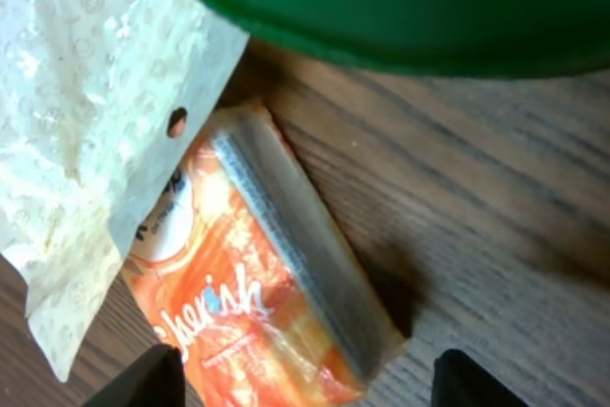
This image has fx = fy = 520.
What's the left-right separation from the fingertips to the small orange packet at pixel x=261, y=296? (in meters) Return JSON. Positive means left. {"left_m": 0.011}
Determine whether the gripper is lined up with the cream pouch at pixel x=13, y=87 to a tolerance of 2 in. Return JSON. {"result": false}
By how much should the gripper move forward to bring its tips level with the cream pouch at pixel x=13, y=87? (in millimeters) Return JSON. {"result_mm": 73}
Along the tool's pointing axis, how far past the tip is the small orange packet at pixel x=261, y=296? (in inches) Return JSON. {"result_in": 0.9}
